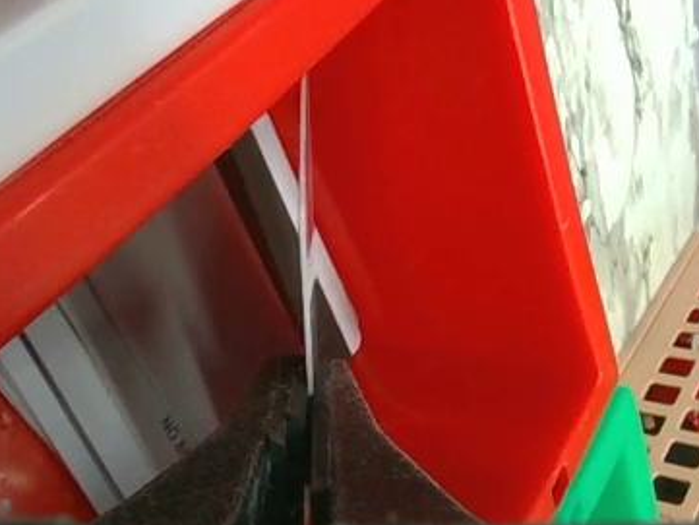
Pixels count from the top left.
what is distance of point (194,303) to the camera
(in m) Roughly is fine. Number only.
0.18
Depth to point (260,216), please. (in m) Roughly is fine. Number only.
0.18
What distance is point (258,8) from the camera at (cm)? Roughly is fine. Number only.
9
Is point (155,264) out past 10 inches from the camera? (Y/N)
N
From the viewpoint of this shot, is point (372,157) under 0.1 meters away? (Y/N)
N
